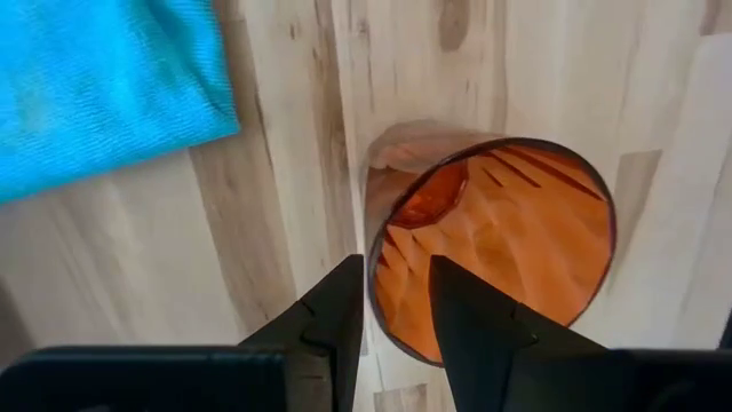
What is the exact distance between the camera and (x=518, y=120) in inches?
9.22

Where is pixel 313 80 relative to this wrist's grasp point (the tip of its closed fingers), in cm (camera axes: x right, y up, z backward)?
(-4.0, 9.0, -9.3)

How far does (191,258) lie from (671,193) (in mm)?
343

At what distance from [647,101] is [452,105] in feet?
0.440

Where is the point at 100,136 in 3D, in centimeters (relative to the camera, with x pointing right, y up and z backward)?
(-13.1, 3.5, -17.9)

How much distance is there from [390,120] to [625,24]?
151mm

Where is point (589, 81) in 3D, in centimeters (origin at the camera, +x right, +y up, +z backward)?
(13.9, 8.0, -23.0)

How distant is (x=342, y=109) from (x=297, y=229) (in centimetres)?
7.9

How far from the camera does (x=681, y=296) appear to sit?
0.326 meters

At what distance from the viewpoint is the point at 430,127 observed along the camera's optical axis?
0.224m

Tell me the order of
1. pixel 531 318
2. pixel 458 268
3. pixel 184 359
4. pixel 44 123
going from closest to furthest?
pixel 184 359 → pixel 531 318 → pixel 458 268 → pixel 44 123

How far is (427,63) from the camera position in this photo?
0.689ft

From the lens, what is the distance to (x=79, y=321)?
233mm

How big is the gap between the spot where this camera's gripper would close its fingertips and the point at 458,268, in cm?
2.0

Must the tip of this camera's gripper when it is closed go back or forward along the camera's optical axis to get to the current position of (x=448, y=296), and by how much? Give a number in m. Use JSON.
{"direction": "back", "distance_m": 0.023}

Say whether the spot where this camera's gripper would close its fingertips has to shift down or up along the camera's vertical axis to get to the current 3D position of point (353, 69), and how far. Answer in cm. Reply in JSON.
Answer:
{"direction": "up", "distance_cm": 9.6}

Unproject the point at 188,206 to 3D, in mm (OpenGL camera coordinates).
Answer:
(-106, 2, -217)

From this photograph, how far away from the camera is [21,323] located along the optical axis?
0.747 ft

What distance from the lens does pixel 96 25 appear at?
0.541 ft

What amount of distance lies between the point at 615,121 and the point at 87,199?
0.331 metres

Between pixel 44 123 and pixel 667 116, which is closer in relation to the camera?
pixel 44 123

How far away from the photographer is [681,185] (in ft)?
0.897

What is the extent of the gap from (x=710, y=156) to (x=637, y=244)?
0.258 feet

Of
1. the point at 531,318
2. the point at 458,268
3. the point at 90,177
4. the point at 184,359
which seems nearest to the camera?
the point at 184,359

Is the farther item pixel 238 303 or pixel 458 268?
pixel 238 303

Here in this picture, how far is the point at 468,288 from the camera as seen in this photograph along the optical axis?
82mm

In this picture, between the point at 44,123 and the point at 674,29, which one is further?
the point at 674,29
